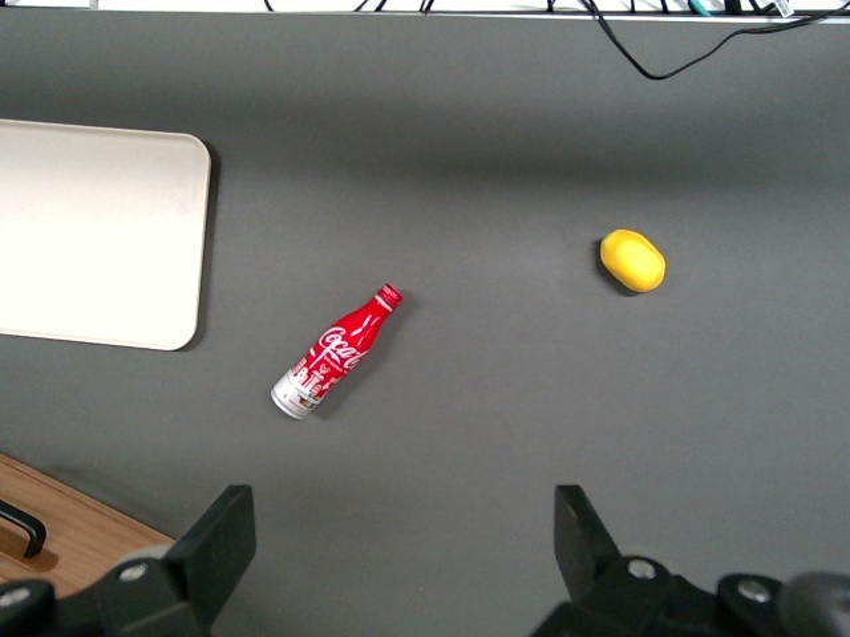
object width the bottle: 53 mm
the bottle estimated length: 192 mm
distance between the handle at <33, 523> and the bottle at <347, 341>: 372 mm
